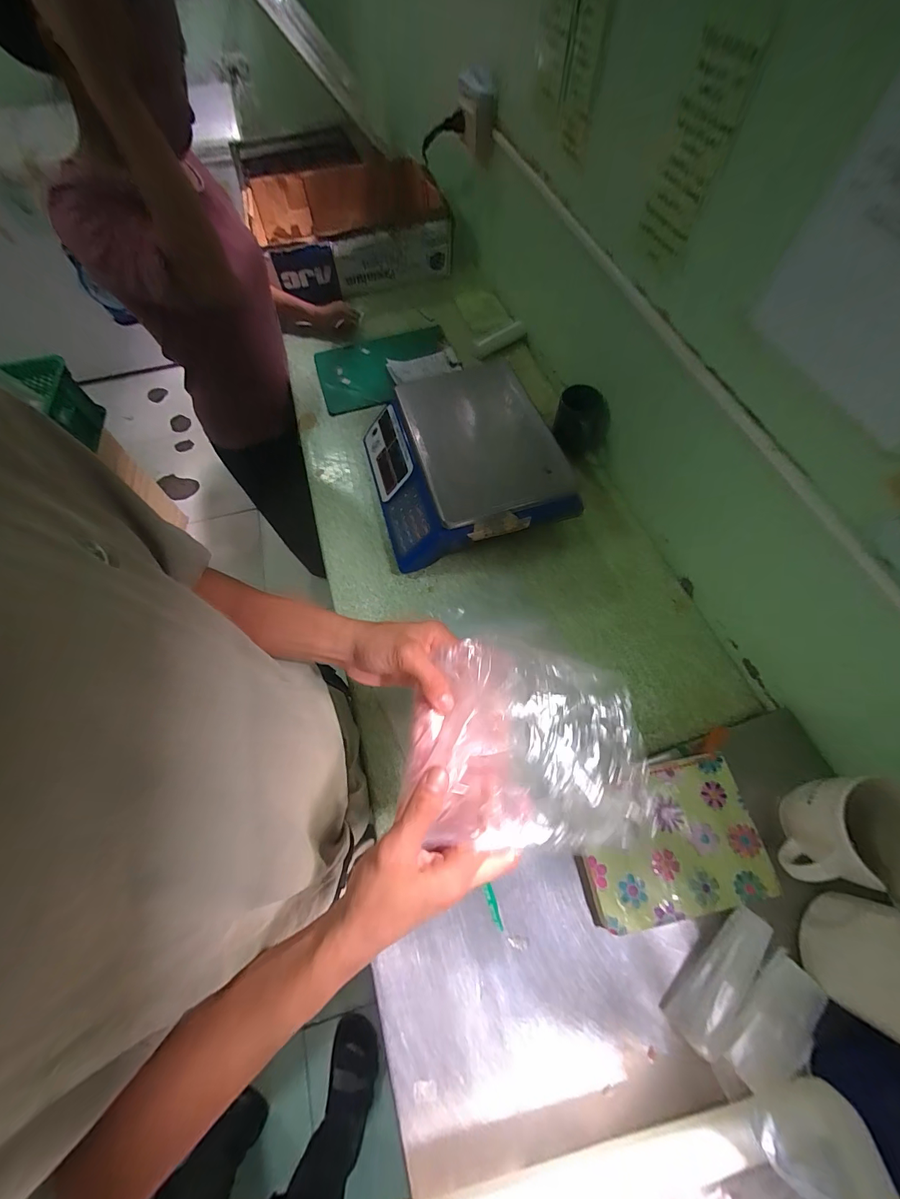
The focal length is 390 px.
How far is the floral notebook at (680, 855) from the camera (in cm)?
46.4
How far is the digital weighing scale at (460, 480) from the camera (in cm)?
71.3
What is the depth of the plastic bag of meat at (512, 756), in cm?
35.6
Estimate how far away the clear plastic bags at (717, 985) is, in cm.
40.8
